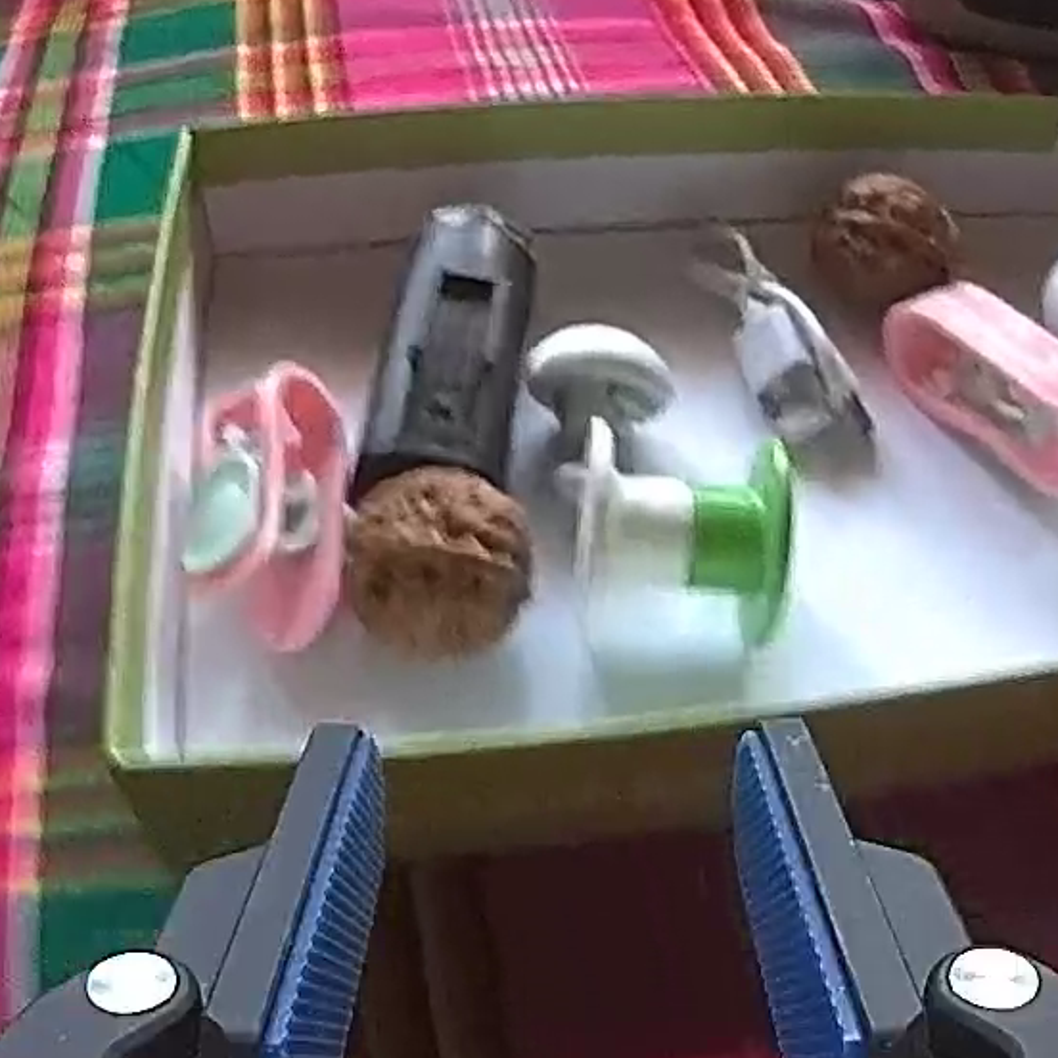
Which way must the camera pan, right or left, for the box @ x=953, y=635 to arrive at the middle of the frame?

right

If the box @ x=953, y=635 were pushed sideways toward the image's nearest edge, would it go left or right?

right

